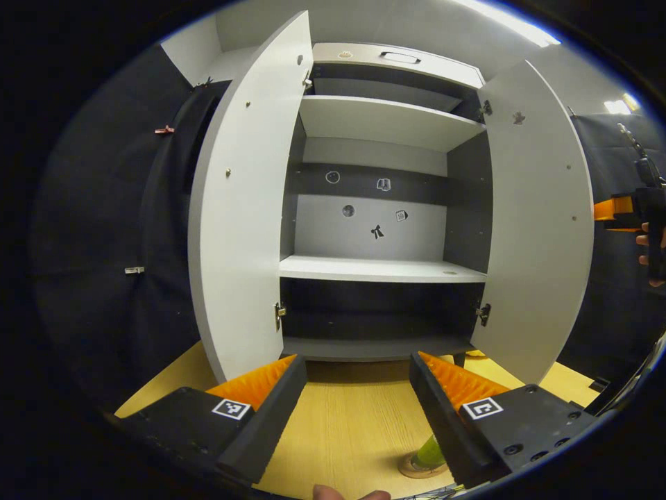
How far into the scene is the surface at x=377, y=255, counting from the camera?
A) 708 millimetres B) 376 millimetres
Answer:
A)
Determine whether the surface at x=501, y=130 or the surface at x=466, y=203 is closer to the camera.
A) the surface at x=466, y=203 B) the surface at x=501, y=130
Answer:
B)
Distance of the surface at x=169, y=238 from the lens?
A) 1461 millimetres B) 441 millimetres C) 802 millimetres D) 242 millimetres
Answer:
C)
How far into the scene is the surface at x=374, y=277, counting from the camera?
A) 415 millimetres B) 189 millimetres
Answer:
A)
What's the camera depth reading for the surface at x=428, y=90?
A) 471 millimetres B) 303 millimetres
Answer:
A)
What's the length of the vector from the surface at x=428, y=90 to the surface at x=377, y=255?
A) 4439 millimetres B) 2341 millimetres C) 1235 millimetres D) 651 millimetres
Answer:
D)
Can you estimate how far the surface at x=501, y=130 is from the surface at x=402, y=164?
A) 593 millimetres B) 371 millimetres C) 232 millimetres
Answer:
B)
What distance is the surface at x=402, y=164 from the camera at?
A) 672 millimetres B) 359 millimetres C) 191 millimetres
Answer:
A)
